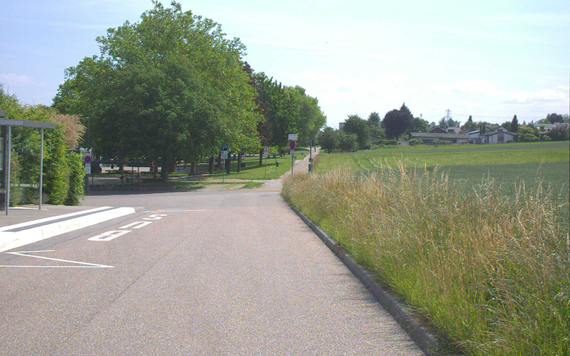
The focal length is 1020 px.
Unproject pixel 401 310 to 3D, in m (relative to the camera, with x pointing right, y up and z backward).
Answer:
(1.17, -1.32, -10.21)

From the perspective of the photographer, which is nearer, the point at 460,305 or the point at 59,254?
the point at 460,305

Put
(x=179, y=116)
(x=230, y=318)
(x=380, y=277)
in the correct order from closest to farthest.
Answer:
(x=230, y=318)
(x=380, y=277)
(x=179, y=116)

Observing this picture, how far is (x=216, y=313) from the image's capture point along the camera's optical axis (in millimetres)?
10455

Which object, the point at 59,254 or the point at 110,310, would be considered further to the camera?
the point at 59,254

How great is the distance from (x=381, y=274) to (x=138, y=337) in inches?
183

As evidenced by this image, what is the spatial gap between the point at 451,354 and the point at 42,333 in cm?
386

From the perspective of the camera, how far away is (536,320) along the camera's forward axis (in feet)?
19.8

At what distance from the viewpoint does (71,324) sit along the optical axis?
9.66 metres

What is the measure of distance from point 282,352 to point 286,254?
9673 mm

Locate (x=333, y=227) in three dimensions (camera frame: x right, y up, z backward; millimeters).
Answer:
(1099, -1107, -22969)

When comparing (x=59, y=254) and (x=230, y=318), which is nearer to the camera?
(x=230, y=318)

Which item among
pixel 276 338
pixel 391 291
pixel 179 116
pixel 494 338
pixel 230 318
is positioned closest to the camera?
pixel 494 338

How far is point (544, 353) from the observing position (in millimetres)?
5495

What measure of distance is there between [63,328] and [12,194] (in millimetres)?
21030

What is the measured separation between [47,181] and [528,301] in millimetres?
33035

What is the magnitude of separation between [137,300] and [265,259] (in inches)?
224

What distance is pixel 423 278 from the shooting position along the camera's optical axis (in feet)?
32.4

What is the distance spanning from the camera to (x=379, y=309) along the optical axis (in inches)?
427

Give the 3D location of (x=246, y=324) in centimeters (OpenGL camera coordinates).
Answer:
(-37, -139, -973)

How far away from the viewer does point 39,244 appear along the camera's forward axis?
1994cm

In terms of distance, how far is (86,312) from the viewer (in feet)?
34.3

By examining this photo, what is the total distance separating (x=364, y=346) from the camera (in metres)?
8.70
